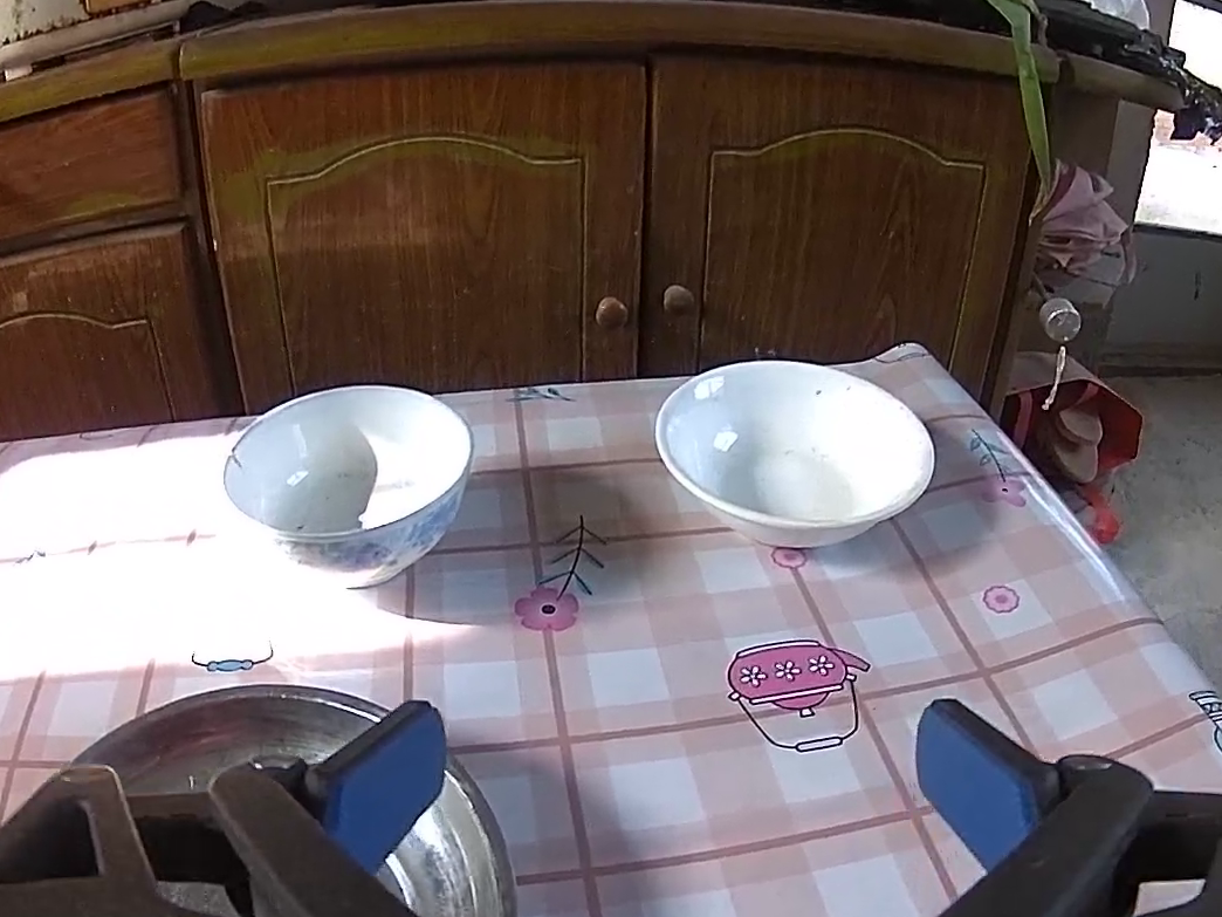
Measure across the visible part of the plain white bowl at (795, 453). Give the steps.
Actual size ≈ 15.1 cm
Opposite edges: (655, 446), (936, 464)
Size in the image = √((936 − 655)² + (464 − 446)²) = 282 px
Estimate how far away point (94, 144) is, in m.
0.56
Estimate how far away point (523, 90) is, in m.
0.63
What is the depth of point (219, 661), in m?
0.38
